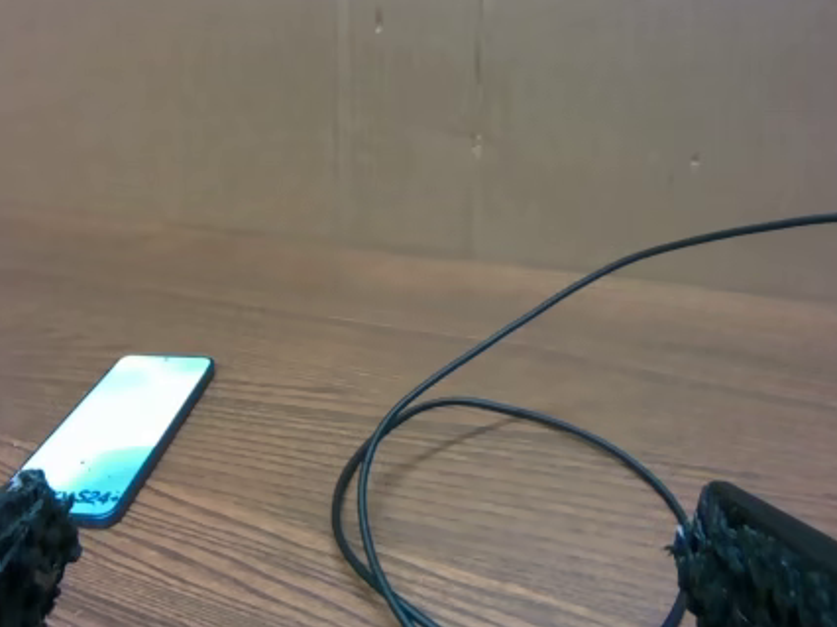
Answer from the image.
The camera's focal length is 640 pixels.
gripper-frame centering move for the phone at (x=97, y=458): left: 173 mm / down: 183 mm
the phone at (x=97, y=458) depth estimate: 378 mm
